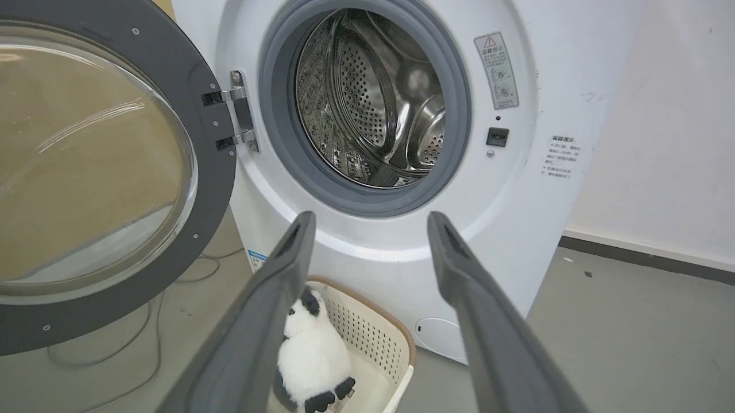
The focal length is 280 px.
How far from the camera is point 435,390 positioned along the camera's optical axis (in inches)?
21.69

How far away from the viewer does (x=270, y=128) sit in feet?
1.626

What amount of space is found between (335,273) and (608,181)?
29.55 inches

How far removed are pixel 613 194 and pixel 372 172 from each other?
65.6 cm

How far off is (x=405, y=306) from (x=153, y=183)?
0.477m

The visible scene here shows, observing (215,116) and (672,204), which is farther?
(672,204)

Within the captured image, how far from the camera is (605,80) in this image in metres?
0.259

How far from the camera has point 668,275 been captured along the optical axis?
0.762m

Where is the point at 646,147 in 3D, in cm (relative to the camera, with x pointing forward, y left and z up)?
(65.2, -67.9, 13.9)

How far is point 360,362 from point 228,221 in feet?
2.529

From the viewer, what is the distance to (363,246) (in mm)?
537

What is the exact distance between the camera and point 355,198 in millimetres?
507

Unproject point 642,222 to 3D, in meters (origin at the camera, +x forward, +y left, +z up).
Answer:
(0.737, -0.753, -0.049)

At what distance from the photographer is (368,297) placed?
1.902 feet

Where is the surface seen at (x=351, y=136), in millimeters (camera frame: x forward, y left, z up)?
(815, 43, 198)

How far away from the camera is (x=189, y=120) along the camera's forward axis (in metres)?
0.422

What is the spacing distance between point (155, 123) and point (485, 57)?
1.444ft

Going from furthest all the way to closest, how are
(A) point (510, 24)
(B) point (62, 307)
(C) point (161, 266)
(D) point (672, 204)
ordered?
1. (D) point (672, 204)
2. (C) point (161, 266)
3. (B) point (62, 307)
4. (A) point (510, 24)

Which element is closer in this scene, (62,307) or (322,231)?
(62,307)

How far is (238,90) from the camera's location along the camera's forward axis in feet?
1.557

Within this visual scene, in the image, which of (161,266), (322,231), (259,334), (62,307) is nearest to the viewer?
(259,334)

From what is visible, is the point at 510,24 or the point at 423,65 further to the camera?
the point at 423,65

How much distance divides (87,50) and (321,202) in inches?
14.73
